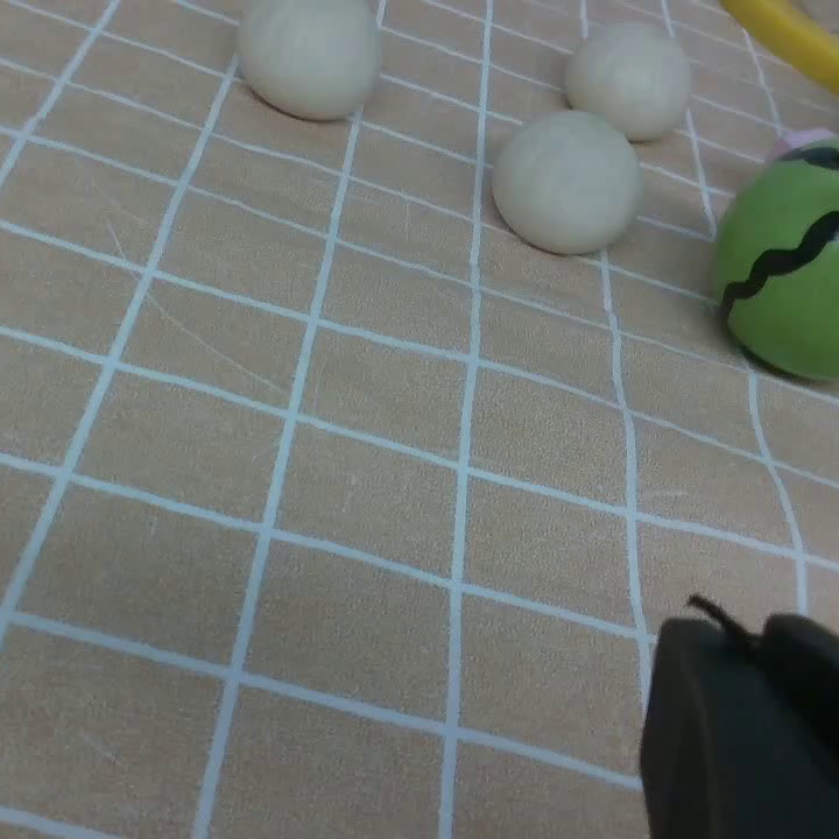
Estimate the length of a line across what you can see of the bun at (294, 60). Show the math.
Physical span ≈ 4.9 cm
Edge pixels: (237, 60), (380, 60)
Span in pixels = 380 - 237 = 143 px
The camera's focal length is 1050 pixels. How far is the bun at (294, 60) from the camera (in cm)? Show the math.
Depth = focal length × physical span / span in pixels = 1050 × 4.9 / 143 = 36.0 cm
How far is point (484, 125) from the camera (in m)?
0.41
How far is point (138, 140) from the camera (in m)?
0.33
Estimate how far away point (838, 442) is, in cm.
33.5
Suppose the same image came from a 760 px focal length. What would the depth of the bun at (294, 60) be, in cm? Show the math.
Depth = focal length × physical span / span in pixels = 760 × 4.9 / 143 = 26.0 cm
